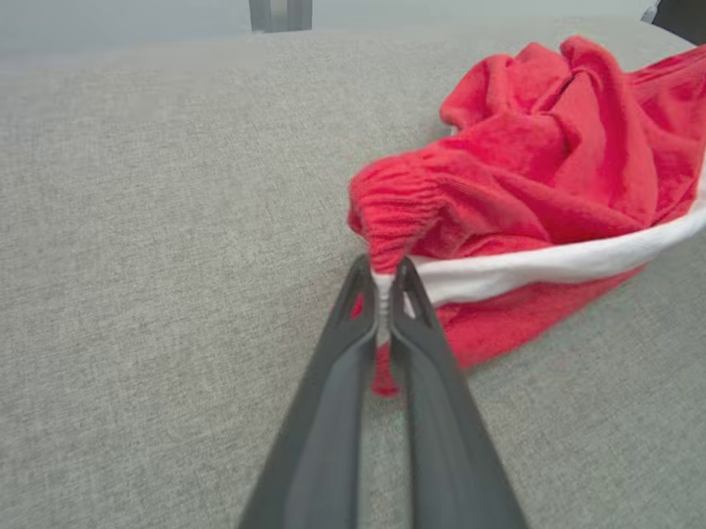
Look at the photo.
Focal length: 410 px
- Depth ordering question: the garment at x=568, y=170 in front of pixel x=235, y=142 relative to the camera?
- Yes
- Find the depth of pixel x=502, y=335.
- Close to 14.1 centimeters.
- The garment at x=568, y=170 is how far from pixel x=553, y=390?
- ~9.4 centimeters
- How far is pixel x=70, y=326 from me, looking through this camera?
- Depth: 16.2 centimeters.
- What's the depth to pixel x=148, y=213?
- Roughly 19.8 centimeters from the viewpoint.
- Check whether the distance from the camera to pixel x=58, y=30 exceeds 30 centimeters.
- Yes
